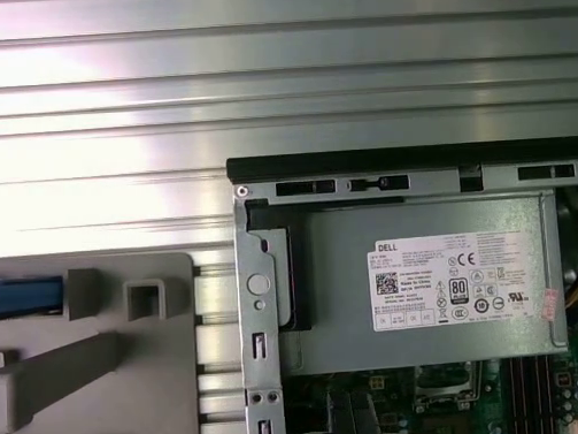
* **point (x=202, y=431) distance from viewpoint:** 36.4 centimetres.
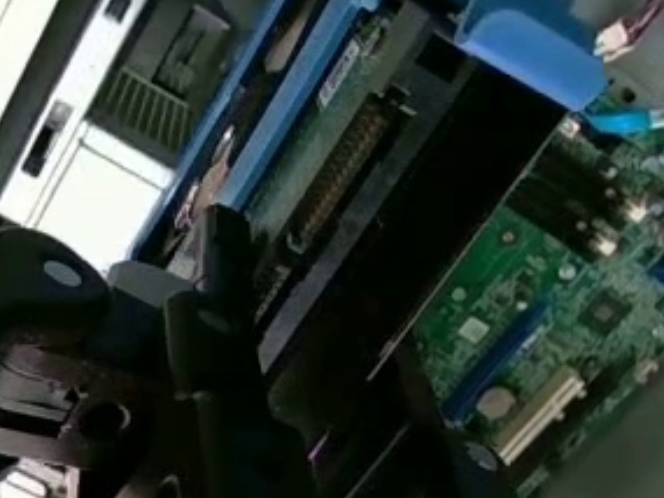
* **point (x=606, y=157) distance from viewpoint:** 47.0 centimetres.
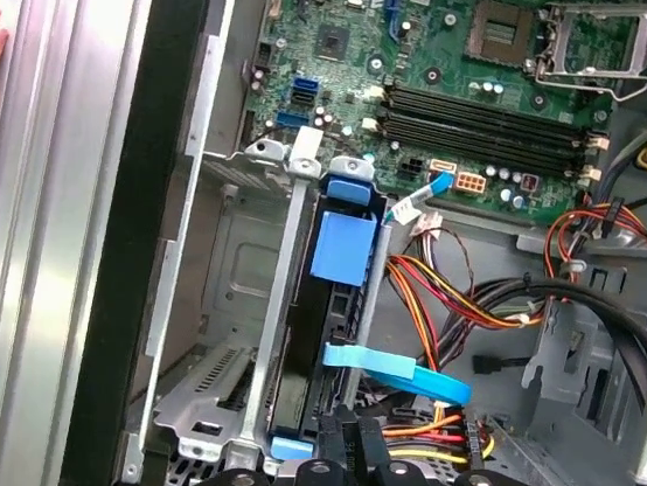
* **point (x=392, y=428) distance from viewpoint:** 16.9 centimetres.
